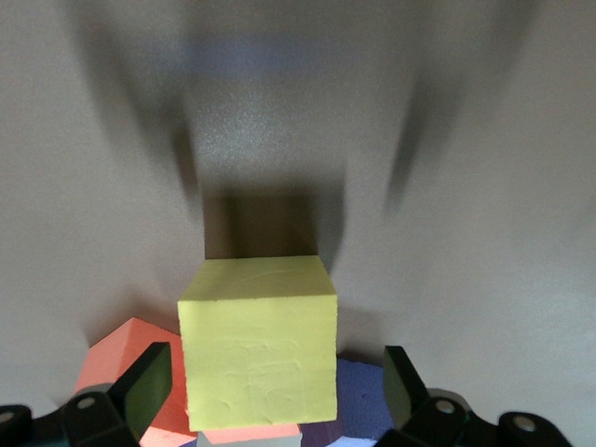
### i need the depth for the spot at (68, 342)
9.8 in.

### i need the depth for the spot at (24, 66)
5.0 in.

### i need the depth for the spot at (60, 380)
11.3 in.

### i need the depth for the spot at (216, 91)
5.4 in.

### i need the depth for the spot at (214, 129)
5.8 in.

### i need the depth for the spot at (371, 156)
6.3 in.

